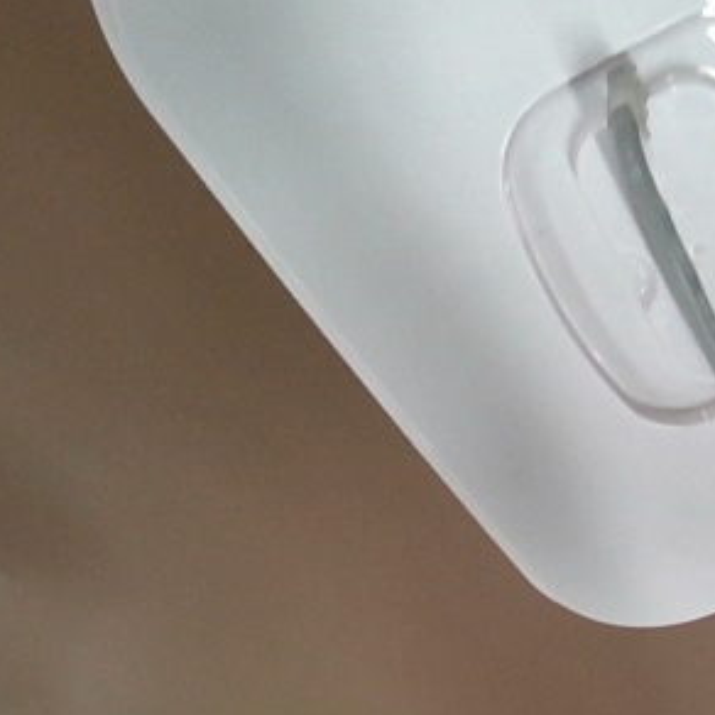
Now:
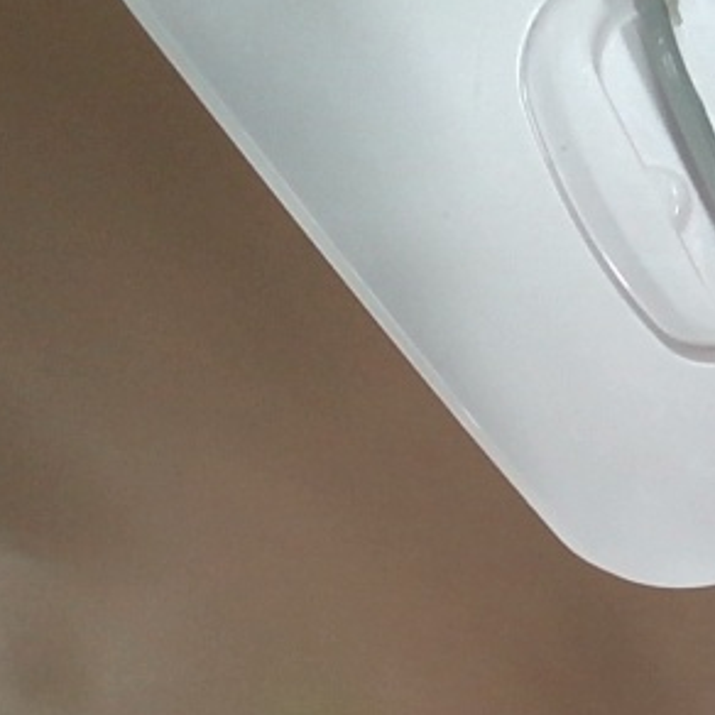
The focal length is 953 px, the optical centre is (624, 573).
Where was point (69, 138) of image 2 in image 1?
[64, 183]
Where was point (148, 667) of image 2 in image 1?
[118, 683]
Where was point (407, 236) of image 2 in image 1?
[393, 307]
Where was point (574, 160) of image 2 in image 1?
[549, 244]
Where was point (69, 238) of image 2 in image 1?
[59, 276]
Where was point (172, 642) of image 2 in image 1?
[144, 660]
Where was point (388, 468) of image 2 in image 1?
[362, 498]
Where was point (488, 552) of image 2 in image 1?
[457, 579]
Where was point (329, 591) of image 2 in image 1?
[301, 613]
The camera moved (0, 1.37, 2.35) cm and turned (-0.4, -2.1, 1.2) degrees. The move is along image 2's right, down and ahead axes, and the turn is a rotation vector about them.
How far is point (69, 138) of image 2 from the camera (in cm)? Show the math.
Same point in image 1: (64, 183)
Lens distortion: too large to triangulate
Estimated depth ≈ 38.7 cm
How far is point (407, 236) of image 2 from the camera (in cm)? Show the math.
Same point in image 1: (393, 307)
Lens distortion: small
Without the rotation = (393, 307) rotated by (0.4, 2.1, -1.2) degrees = (424, 307)
Shift in y = 307 - 236 = 71 px
Pixels from centre = 307 - 573 = -266 px
Depth = (focal length * move down - pixels from centre * move ahead) / shift = (953 * 1.37 - (-266) * 2.35) / 71 = (1305.61 - (-625.1)) / 71 = 1930.71 / 71 = 27.2 cm
